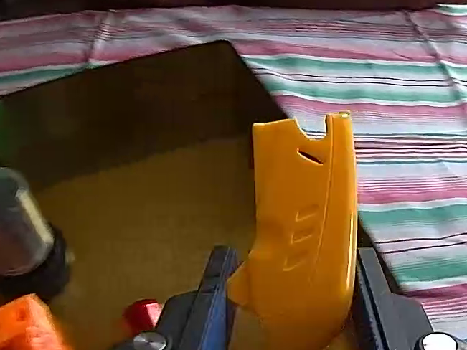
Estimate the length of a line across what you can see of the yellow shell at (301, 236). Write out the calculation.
True span ≈ 2.5 cm
Edge pixels: (255, 229), (356, 245)
Span in the image = √((356 - 255)² + (245 - 229)²) = 102 px
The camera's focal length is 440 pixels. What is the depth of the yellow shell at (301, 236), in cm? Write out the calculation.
Distance = focal length · true span / span in the image = 440 · 2.5 / 102 = 10.8 cm
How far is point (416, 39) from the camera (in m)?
0.47
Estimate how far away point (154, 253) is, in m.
0.25
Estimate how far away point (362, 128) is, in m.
0.35
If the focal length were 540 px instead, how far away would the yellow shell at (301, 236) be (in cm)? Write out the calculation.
Distance = focal length · true span / span in the image = 540 · 2.5 / 102 = 13.2 cm
